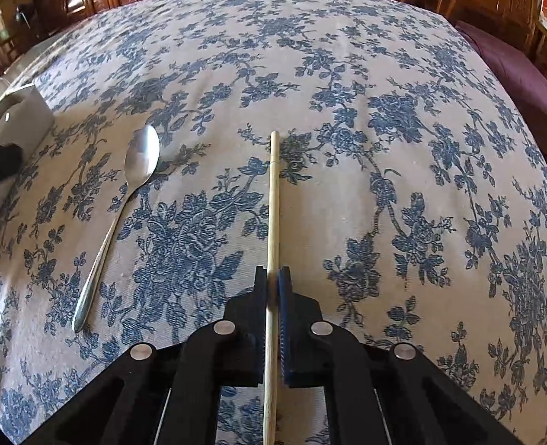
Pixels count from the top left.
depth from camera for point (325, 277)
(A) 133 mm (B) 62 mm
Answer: A
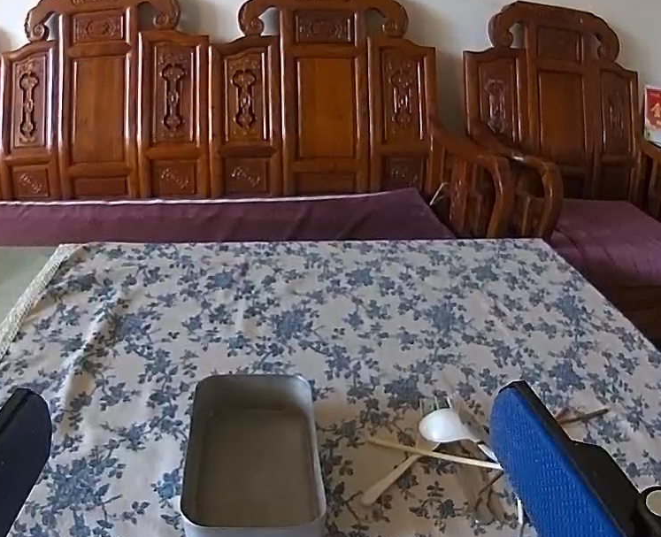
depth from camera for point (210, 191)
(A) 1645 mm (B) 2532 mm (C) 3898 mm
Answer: A
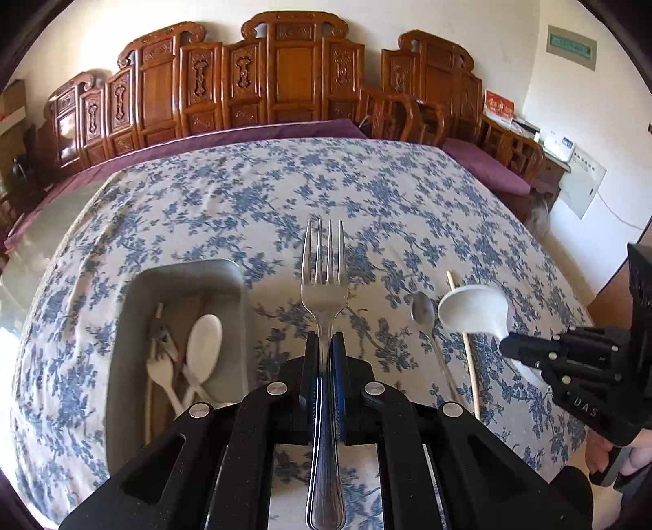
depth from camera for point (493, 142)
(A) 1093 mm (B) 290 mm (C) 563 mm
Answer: A
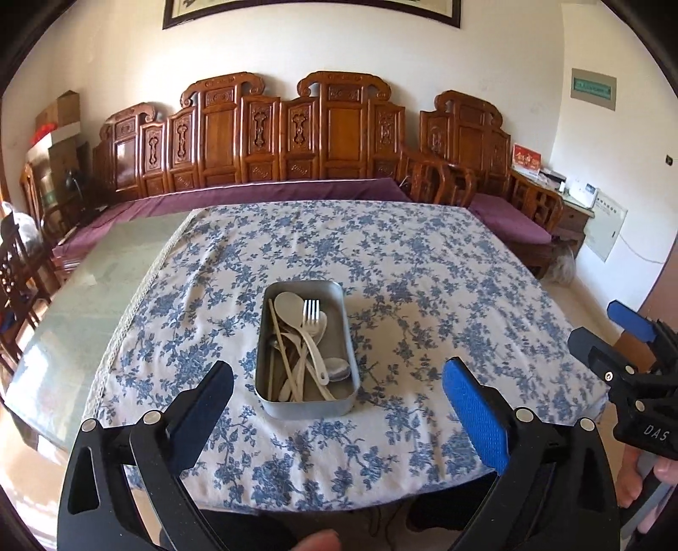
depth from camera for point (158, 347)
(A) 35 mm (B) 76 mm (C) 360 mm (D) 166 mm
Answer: C
